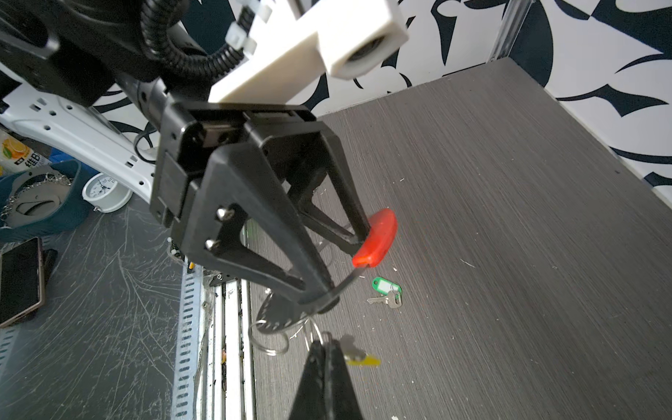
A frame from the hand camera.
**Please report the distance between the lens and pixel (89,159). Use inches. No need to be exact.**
About 12 inches from the camera.

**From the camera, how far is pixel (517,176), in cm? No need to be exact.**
49 centimetres or so.

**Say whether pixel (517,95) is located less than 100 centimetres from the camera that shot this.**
yes

